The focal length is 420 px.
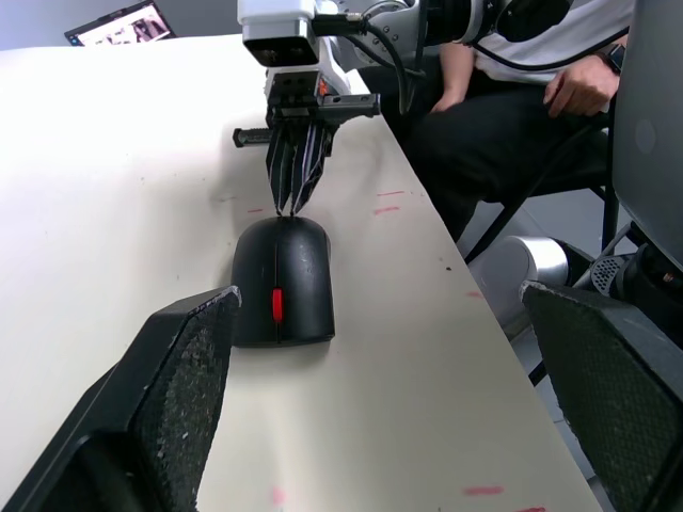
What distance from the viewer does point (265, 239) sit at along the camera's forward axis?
25.3cm

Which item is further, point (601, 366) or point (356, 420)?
point (356, 420)

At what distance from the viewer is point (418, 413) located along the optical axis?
0.201 m

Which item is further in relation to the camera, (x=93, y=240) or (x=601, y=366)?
(x=93, y=240)

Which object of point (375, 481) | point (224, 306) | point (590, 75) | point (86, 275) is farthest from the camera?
point (590, 75)

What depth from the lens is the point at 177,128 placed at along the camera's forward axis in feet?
1.421

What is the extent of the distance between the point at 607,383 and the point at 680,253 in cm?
22.9

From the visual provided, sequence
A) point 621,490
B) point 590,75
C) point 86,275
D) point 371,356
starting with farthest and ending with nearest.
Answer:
point 590,75 > point 86,275 > point 371,356 > point 621,490

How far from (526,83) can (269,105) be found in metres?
0.783

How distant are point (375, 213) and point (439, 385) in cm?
14.3

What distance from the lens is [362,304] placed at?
253mm

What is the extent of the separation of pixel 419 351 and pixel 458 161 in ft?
2.313

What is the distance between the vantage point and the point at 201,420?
2.96 inches

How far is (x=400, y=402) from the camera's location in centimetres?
20.6

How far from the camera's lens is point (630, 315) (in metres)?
0.072

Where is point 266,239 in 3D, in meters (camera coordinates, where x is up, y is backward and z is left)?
(0.010, -0.253, 0.045)

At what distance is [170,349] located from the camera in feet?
0.214

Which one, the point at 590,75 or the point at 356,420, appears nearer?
the point at 356,420

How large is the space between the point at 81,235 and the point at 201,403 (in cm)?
29.8

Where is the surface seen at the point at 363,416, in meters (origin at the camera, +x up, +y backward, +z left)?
(-0.077, -0.202, -0.011)

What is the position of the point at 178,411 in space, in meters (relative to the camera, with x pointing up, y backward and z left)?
(-0.025, -0.067, 0.026)

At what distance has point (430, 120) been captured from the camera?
2.868ft

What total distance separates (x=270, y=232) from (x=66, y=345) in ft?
0.443
